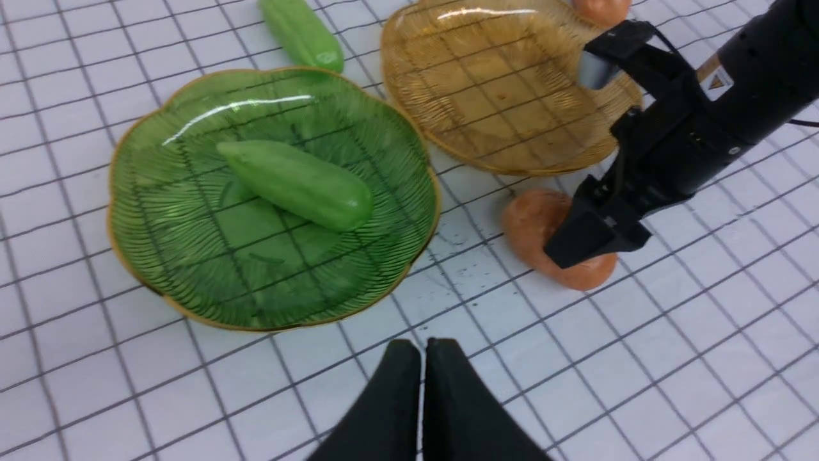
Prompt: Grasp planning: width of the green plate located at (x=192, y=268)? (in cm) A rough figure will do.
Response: Around 24 centimeters.

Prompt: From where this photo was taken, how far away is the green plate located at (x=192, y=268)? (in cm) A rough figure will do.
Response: Around 44 centimeters.

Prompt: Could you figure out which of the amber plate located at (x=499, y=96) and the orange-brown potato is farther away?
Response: The amber plate.

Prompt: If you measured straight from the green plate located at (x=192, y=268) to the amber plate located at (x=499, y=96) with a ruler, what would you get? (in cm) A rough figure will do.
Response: Around 33 centimeters.

